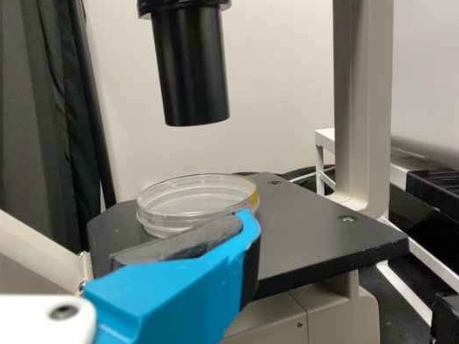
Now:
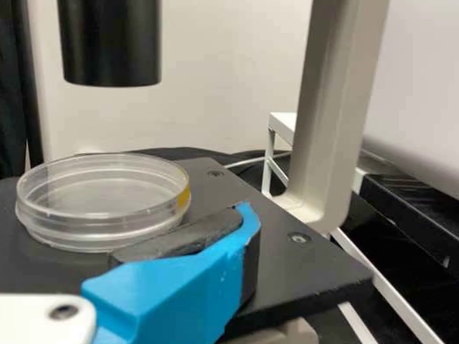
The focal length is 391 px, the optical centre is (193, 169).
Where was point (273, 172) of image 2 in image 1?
[327, 185]
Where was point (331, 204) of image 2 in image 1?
[373, 194]
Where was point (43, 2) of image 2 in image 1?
[105, 64]
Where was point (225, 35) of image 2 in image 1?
[266, 67]
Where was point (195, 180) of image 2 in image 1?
[261, 187]
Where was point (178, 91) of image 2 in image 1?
[228, 124]
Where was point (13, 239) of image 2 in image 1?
[139, 238]
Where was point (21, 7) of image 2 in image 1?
[88, 72]
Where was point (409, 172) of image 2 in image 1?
[447, 165]
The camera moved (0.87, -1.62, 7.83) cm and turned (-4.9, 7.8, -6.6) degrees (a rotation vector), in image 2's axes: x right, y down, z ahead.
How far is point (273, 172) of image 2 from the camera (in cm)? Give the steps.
Match in image 1: (327, 185)
Lens distortion: small
Corrected for the turn = (327, 185) rotated by (4.9, -7.8, 6.6) degrees = (269, 163)
Disparity in y = 163 − 172 = -9 px, too small to triangulate
Depth ≈ 60.5 cm
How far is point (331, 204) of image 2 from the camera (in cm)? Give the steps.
Match in image 1: (373, 194)
Lens distortion: small
Corrected for the turn = (373, 194) rotated by (4.9, -7.8, 6.6) degrees = (310, 177)
Disparity in y = 177 − 204 = -27 px
Pixels from centre = 177 − 169 = 8 px
Depth = (focal length × move down − pixels from centre × move ahead) / disparity = (391 × (-1.62) − 8 × 7.83) / (-27) = (-633.42 − 62.64) / (-27) = -696.06 / (-27) = 25.8 cm
